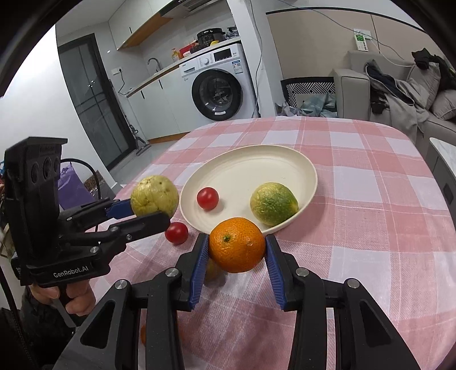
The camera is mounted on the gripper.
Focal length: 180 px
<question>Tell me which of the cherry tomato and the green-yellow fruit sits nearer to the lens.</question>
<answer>green-yellow fruit</answer>
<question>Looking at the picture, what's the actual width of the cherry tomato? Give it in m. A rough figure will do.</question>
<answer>0.03</answer>
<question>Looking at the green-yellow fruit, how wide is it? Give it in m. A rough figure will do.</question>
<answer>0.05</answer>
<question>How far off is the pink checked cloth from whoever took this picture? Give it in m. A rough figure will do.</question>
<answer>0.16</answer>
